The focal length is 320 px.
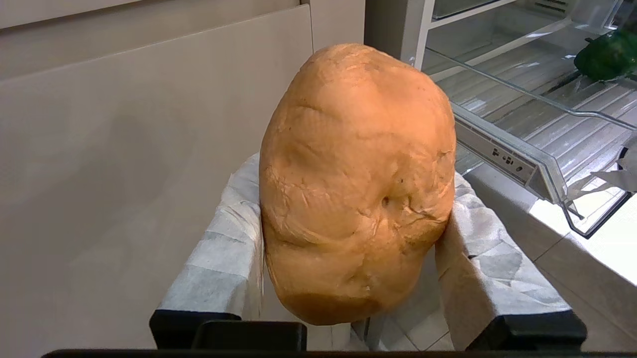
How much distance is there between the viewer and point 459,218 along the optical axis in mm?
111

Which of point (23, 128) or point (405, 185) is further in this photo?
point (23, 128)

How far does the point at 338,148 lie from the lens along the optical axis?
0.10 meters

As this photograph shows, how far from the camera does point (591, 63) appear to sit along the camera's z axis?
571 mm

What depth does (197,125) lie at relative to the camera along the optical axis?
312mm

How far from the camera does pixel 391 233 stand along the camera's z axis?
10.9 cm

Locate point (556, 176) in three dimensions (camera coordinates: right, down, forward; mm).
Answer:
(273, -8, 370)

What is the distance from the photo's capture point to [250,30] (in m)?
0.29

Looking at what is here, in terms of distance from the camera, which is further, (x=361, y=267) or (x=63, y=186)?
(x=63, y=186)

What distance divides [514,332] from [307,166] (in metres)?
0.07

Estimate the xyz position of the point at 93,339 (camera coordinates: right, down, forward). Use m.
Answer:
(-0.265, 0.184, 0.377)

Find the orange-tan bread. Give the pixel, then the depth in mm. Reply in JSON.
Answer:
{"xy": [356, 149], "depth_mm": 96}

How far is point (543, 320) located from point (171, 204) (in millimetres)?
337

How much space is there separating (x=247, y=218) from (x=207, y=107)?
0.23 m

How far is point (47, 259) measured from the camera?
0.30 meters

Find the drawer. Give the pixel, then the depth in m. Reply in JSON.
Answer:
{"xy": [522, 164], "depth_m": 0.387}

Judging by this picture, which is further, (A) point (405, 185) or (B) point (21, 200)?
(B) point (21, 200)

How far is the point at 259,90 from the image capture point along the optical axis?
1.077 ft

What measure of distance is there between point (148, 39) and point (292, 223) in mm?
239
